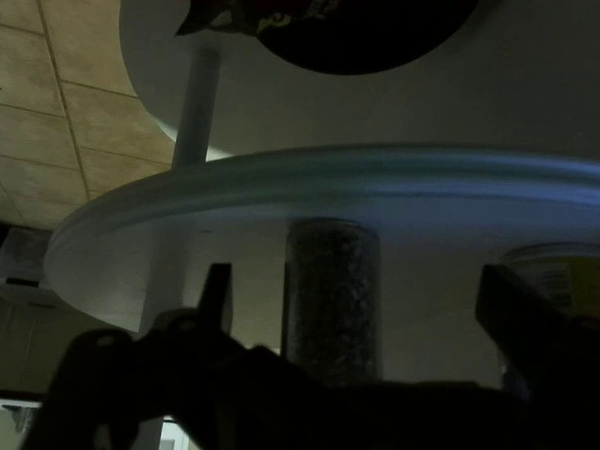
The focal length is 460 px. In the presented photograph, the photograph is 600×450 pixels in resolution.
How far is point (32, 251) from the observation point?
1.893 m

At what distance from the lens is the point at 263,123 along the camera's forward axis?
0.570 metres

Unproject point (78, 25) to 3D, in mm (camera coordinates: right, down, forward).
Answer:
(-448, -403, 899)

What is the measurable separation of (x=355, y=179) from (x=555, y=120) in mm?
174

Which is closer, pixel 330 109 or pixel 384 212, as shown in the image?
pixel 384 212

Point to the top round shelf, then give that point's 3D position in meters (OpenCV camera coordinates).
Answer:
(425, 182), at (0.049, -0.017, 0.184)

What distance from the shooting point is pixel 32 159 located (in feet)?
4.587

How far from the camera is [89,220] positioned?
0.793 ft

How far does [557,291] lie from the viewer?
0.207m

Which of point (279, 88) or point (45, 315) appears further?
point (45, 315)

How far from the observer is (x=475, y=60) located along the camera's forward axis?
385 millimetres

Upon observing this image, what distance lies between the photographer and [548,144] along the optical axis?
0.293m

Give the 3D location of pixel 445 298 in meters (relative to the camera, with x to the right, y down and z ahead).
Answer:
(0.095, 0.048, 0.310)

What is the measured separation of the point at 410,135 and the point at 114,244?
1.039 feet

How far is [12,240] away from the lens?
188.9 cm

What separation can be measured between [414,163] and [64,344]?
7.914 feet

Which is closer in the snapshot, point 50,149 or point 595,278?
point 595,278

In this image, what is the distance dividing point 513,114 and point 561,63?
0.144 ft
